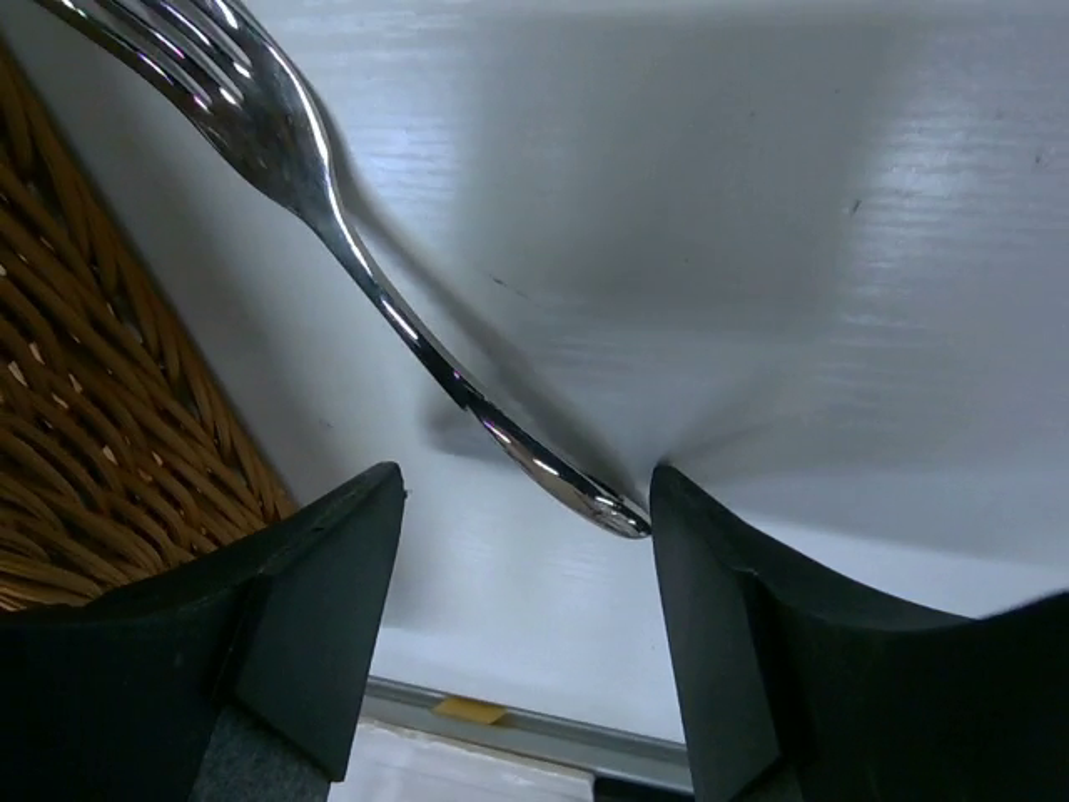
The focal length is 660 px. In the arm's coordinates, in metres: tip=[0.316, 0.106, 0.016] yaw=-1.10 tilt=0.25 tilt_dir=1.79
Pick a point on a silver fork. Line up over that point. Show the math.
Silver fork: at (202, 50)
Going straight down, the gripper lands at: (527, 467)
Offset right in the image ≈ -0.048 m
Offset up in the image ≈ 0.087 m
Image right, in the arm's axes = (cos(yaw), sin(yaw)) = (cos(-1.10), sin(-1.10)) = (0.454, -0.891)
Image up, in the arm's axes = (-sin(yaw), cos(yaw)) = (0.891, 0.454)
Move = offset right × image right + offset up × image up = -0.048 × (0.454, -0.891) + 0.087 × (0.891, 0.454) = (0.056, 0.082) m
Goal = tip + move = (0.316, 0.106) + (0.056, 0.082) = (0.372, 0.188) m
Distance to move = √(0.056² + 0.082²) = 0.099 m
Already lined up (within 0.02 m)? 0.099 ≥ 0.02, so no
